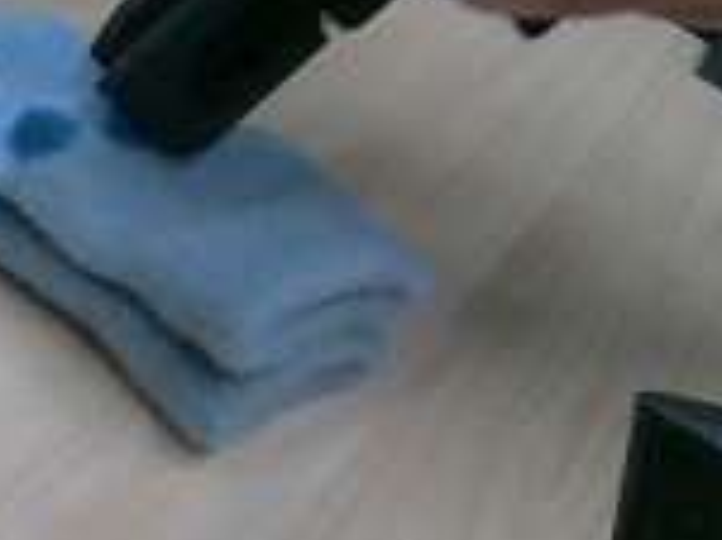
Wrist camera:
camera-to-pixel (499,260) minus camera-to-pixel (719,2)?
1. 91 mm 2. 56 mm
Answer: 1
How far is pixel (537,136) to pixel (499,260)?
1. 43 mm 2. 75 mm
Answer: 2
From where this photo was taken, how far away is pixel (595,40)?
1. 4461 mm 2. 934 mm 3. 427 mm 4. 2041 mm
Answer: 3
how much behind pixel (447,341) is pixel (537,136)
1. 97 mm 2. 185 mm
Answer: 1
Compute the depth of pixel (604,207) in camera coordinates.
1. 490 mm 2. 334 mm 3. 719 mm 4. 1056 mm
Answer: 2
